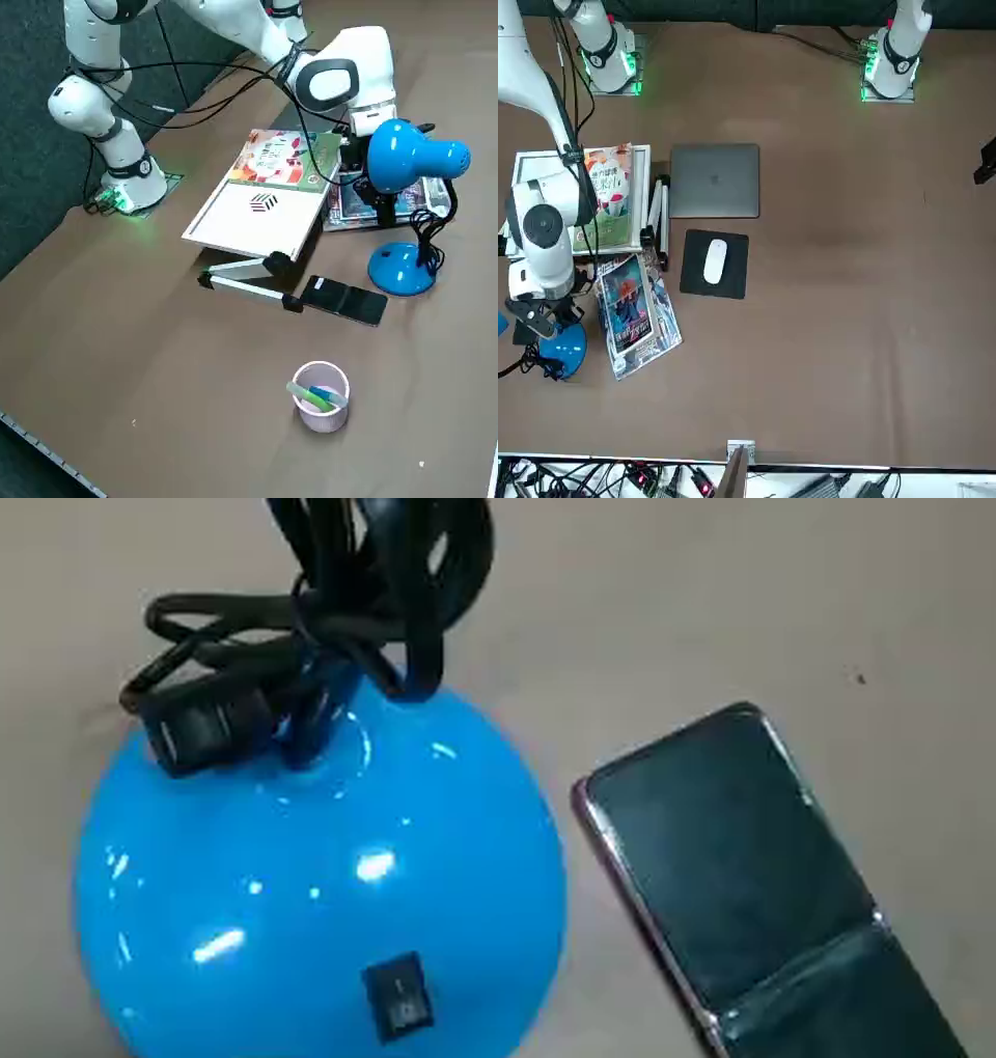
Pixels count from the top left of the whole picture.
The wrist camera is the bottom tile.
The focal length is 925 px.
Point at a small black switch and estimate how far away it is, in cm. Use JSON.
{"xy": [396, 999], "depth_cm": 22.8}
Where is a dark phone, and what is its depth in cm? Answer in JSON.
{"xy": [796, 988], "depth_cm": 28.1}
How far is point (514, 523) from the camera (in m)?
0.31
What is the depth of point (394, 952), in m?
0.26
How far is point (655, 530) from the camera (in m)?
0.32
